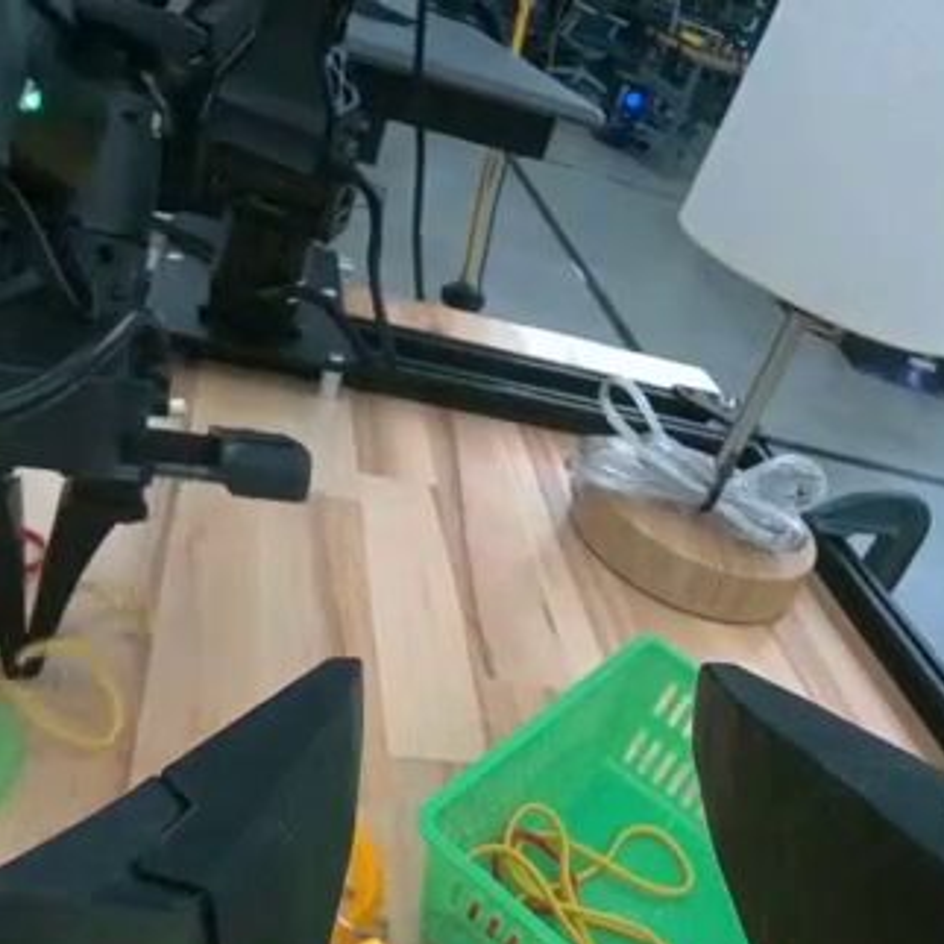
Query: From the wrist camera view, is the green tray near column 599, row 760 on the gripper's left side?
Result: No.
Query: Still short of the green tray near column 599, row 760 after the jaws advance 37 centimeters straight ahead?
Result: No.
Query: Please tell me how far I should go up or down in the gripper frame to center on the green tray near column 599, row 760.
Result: Down 16.4 centimeters.
